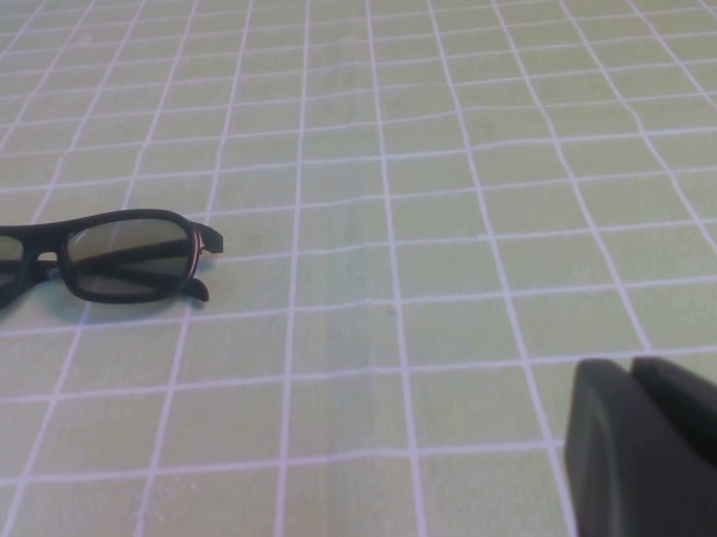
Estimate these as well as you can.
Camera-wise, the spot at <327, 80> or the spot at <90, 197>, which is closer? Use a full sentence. Looking at the spot at <327, 80> and the spot at <90, 197>, what sits nearer the lens is the spot at <90, 197>.
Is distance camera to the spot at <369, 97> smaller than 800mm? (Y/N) Y
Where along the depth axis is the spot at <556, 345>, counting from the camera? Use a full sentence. Measured from the camera, the spot at <556, 345> is 302mm away.
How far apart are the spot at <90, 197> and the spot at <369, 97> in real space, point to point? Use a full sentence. The vector from the spot at <90, 197> to the spot at <369, 97> has a length of 194mm.
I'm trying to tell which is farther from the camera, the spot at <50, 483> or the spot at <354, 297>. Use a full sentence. Of the spot at <50, 483> and the spot at <354, 297>, the camera is farther from the spot at <354, 297>.
